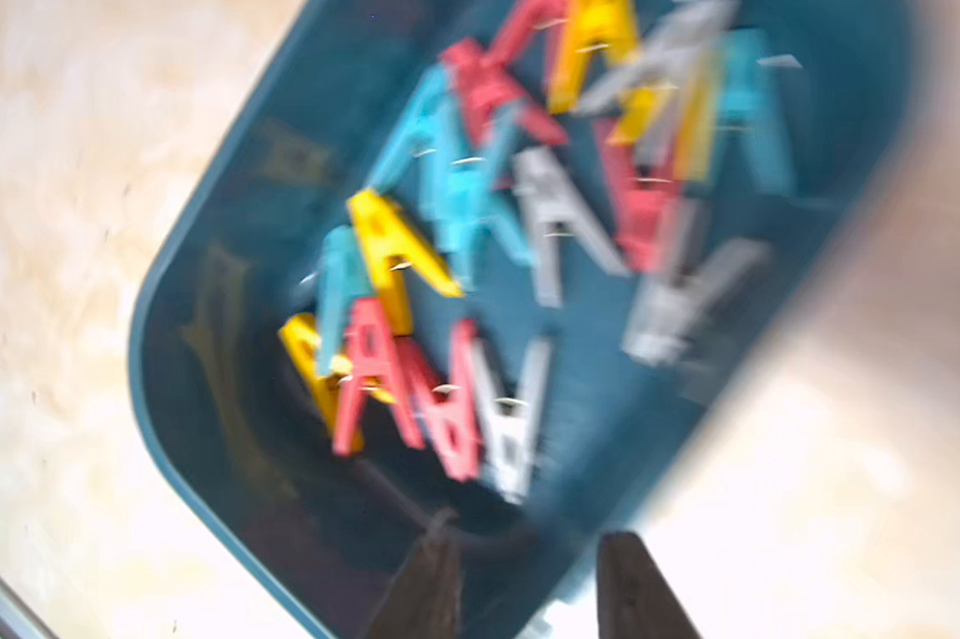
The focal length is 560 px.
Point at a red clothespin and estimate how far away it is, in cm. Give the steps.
Position in the image: (640, 195)
Endpoints: (611, 198), (679, 185)
Span in pixels = √((679 − 611)² + (198 − 185)²) = 69 px
Physical span ≈ 2.5 cm
Distance from the camera = focal length × physical span ÷ span in pixels = 560 × 2.5 ÷ 69 = 20.3 cm
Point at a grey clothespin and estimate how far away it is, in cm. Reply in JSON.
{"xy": [555, 212], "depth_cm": 21.6}
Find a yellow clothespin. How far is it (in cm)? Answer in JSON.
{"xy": [394, 247], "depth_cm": 22.7}
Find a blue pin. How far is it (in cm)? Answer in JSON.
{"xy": [344, 278], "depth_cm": 22.9}
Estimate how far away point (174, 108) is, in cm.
27.0
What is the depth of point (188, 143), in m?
0.267
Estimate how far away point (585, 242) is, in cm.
21.8
